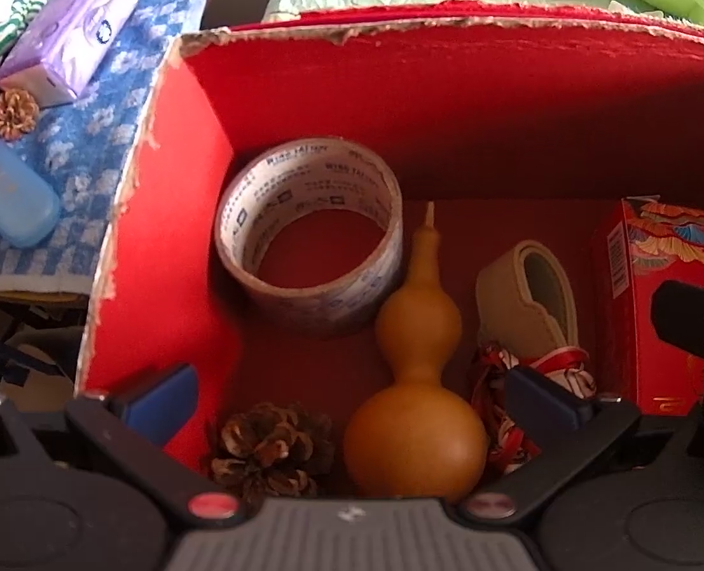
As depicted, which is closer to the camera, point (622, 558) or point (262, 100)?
point (622, 558)

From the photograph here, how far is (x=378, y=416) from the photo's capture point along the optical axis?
7.25 inches

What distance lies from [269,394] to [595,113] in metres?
0.216

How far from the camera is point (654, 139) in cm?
20.4

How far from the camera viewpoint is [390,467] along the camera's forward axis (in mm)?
175

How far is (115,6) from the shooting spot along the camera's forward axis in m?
0.396

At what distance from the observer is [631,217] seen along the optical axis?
0.210 m

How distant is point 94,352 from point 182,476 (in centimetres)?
7.0

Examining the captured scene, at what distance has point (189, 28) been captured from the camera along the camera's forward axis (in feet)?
1.348

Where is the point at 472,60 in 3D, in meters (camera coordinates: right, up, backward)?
(0.049, 0.091, -0.173)

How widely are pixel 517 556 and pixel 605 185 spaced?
0.823 feet

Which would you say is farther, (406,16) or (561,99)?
(561,99)

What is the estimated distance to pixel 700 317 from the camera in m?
0.106

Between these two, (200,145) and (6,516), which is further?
(200,145)

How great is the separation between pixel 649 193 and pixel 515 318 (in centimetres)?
13.8

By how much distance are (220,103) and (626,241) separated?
208mm

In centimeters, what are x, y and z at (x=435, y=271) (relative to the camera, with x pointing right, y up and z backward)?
(4.1, 0.7, -23.0)

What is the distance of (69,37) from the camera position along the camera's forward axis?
0.350m

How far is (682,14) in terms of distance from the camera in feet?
0.999

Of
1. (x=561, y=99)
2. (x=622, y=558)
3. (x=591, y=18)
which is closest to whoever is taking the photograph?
(x=622, y=558)

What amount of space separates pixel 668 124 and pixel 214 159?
22.9 centimetres

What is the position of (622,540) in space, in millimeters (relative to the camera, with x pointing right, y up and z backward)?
(36, -35, -49)

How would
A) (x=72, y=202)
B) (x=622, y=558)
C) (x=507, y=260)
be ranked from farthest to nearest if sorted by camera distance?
(x=72, y=202), (x=507, y=260), (x=622, y=558)
